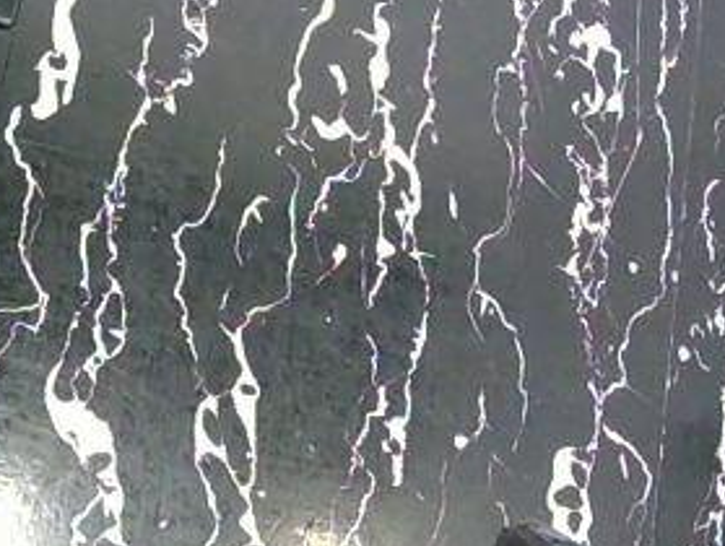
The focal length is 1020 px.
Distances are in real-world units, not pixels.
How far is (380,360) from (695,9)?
10.01 inches

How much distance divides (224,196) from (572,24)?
0.20m

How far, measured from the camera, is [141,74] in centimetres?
35.8

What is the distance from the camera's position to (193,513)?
0.34 m

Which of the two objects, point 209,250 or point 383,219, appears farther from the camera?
point 383,219

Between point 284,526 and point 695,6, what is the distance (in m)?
0.33

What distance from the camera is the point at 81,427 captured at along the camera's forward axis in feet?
1.06

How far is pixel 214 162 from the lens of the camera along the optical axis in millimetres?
368

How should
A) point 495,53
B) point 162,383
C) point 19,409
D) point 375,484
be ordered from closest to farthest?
1. point 19,409
2. point 162,383
3. point 375,484
4. point 495,53

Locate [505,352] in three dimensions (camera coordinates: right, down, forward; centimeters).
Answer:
(5.8, 3.4, 43.0)

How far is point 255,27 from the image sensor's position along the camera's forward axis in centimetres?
38.7

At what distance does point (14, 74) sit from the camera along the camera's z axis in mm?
331

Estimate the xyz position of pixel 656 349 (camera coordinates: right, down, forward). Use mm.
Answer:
(131, 36, 479)

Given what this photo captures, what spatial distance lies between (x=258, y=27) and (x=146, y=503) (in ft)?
0.59

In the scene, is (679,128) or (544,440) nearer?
(544,440)

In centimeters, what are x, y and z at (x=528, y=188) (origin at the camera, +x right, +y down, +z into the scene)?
(6.9, -3.4, 45.0)

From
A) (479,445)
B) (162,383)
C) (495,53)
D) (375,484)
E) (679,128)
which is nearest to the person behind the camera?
(162,383)

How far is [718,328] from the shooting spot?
504 mm

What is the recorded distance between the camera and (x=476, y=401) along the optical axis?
41.8 cm

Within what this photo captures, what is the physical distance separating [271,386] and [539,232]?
0.15m

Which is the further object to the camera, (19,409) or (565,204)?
(565,204)

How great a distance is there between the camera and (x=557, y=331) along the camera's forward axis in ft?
1.47

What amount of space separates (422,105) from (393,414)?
0.412 ft
